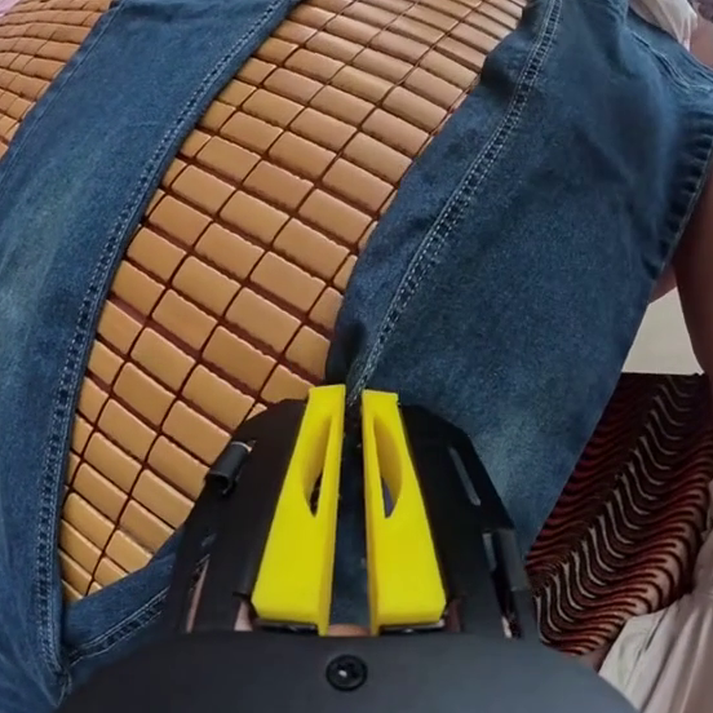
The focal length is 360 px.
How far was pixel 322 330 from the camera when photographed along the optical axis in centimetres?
24.8

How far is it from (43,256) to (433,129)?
0.352 metres

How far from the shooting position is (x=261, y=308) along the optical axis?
24.9 centimetres

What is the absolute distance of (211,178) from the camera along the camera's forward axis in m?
0.256

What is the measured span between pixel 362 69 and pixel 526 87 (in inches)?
5.75

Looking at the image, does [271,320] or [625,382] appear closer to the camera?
[271,320]

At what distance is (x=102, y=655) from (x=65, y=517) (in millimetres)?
129

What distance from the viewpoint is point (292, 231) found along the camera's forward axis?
25.4 cm

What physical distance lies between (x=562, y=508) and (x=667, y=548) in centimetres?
15.2

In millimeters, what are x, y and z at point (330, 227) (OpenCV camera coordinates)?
(-19, -93, 256)

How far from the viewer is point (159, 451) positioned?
9.44 inches

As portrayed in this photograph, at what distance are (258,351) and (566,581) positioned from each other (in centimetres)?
40.3

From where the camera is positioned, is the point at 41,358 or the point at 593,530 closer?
the point at 41,358

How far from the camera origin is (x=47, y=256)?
0.244 metres

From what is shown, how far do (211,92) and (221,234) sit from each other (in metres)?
0.142

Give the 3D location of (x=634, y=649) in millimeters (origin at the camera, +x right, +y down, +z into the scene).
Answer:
(263, 266, 204)

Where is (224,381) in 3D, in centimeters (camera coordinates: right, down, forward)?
(-9.3, 1.7, 24.6)

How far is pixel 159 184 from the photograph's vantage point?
10.04 inches

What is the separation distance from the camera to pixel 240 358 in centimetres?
24.7

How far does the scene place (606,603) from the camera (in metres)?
0.257
